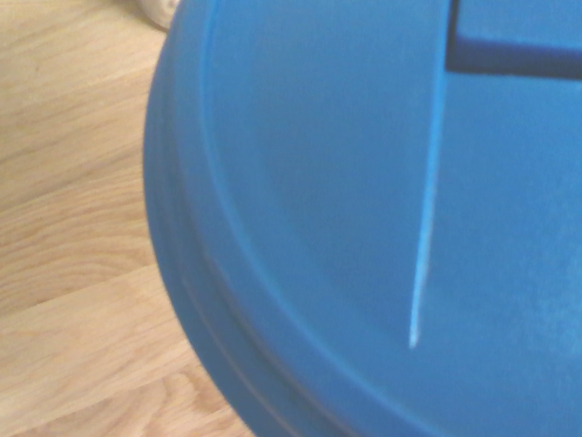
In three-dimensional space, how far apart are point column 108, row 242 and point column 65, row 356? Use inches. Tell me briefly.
A string stretched from point column 108, row 242 to point column 65, row 356 would measure 2.2 in.
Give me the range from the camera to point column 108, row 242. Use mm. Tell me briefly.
From where the picture was taken, point column 108, row 242 is about 334 mm away.
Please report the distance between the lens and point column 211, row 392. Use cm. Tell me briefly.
Point column 211, row 392 is at a depth of 30.6 cm.
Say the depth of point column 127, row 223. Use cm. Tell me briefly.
Along the camera's viewing axis, point column 127, row 223 is 33.8 cm out.
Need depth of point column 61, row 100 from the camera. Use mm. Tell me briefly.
Relative to the camera, point column 61, row 100 sits at a depth of 364 mm.
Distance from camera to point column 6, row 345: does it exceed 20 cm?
Yes
